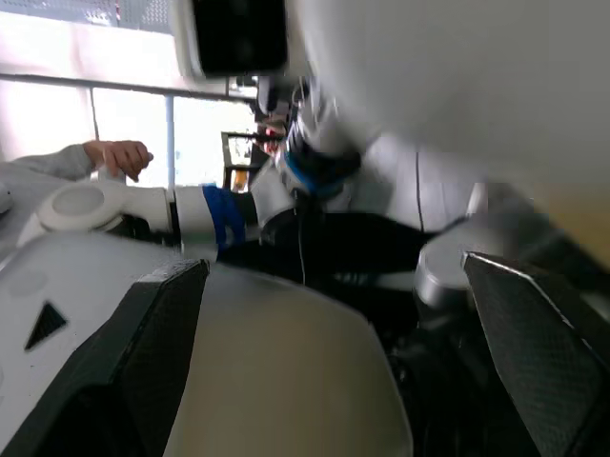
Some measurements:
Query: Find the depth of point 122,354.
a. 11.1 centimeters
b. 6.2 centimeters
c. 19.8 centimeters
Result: b.
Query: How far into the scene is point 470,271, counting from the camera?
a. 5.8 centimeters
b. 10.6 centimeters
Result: b.
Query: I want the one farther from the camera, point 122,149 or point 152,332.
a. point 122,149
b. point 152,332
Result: a.
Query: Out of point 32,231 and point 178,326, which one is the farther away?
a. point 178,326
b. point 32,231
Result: b.
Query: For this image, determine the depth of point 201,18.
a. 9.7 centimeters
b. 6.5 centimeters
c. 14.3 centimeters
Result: c.
